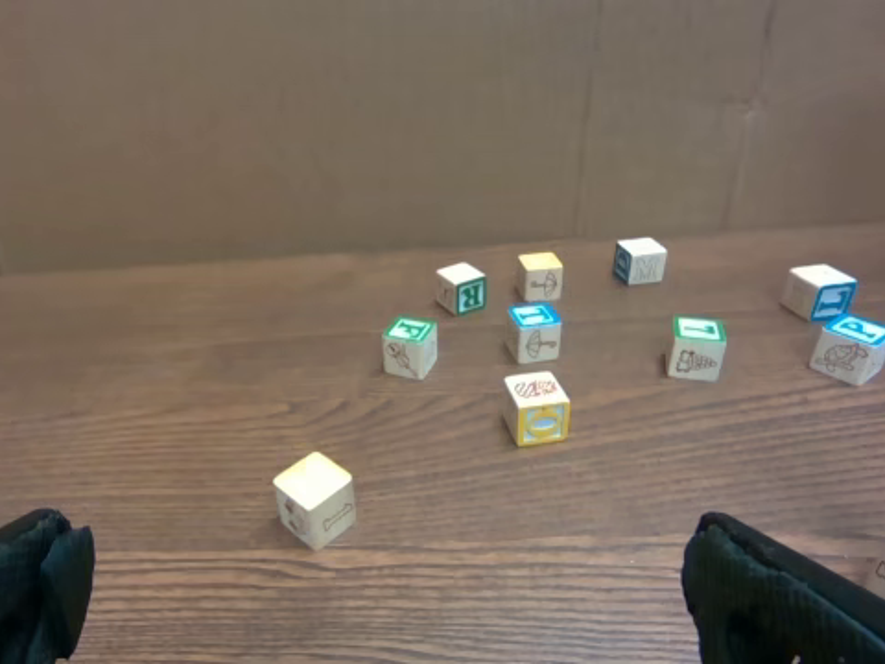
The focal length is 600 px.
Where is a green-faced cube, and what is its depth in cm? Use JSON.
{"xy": [699, 332], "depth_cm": 38.5}
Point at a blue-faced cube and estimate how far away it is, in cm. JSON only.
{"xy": [854, 343], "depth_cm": 36.7}
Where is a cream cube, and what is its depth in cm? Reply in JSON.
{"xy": [314, 486], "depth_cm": 29.7}
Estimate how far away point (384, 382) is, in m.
0.421
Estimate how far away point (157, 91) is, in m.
0.578
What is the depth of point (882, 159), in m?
0.553
